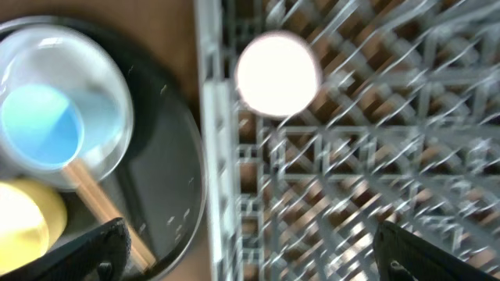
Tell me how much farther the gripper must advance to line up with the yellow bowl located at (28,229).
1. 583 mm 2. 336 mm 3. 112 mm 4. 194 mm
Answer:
4
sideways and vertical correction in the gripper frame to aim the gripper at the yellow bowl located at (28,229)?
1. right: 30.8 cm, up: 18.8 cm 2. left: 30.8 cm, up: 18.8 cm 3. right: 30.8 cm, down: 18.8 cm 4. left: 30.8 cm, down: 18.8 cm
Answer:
4
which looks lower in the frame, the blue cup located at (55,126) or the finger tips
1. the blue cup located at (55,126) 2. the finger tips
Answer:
2
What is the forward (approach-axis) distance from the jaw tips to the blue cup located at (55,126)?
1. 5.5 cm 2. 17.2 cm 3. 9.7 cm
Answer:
2
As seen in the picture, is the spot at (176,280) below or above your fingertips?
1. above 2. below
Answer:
2
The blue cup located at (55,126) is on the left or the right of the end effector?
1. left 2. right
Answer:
1
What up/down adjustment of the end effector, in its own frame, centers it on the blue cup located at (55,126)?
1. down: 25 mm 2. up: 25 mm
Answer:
1
